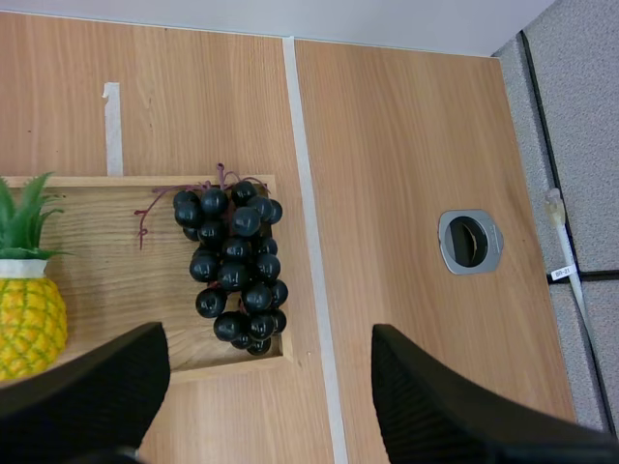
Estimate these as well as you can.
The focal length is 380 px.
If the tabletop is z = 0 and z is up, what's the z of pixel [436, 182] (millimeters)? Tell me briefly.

Its height is 0 millimetres.

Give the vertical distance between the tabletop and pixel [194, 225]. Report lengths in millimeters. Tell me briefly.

Its height is 40 millimetres.

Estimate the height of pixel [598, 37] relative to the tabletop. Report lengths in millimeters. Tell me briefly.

Its height is 108 millimetres.

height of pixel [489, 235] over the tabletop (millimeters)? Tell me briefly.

It's 0 millimetres up.

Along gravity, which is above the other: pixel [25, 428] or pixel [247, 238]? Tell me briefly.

Pixel [25, 428] is higher.

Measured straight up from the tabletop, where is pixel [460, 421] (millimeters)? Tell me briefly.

Its height is 274 millimetres.

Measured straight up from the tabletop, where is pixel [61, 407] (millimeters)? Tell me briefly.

It's 245 millimetres up.

